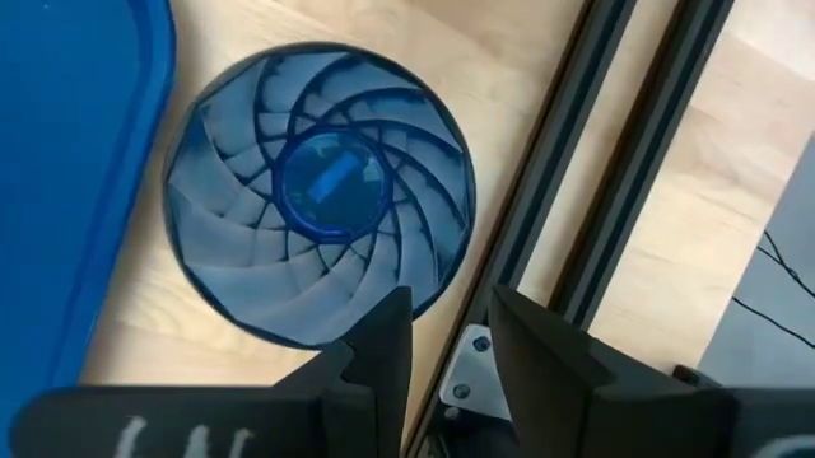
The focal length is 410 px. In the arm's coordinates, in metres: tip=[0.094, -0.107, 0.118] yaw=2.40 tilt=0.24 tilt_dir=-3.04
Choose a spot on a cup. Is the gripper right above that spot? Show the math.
Cup: pixel (322, 209)
Where the gripper would land: (390, 220)
Gap right in the picture ≈ -0.033 m
Gap up in the picture ≈ 0.021 m
Picture right, in the arm's axes = (cos(yaw), sin(yaw)) = (cos(2.40), sin(2.40)) = (-0.737, 0.675)
Picture up, in the arm's axes = (-sin(yaw), cos(yaw)) = (-0.675, -0.737)
Move = gap right × picture right + gap up × picture up = -0.033 × (-0.737, 0.675) + 0.021 × (-0.675, -0.737) = (0.010, -0.038) m
New position = tip + move = (0.094, -0.107) + (0.010, -0.038) = (0.104, -0.145) m
Length of the move = √(0.010² + (-0.038)²) = 0.039 m
Lined up (within 0.02 m)? 0.039 ≥ 0.02, so no
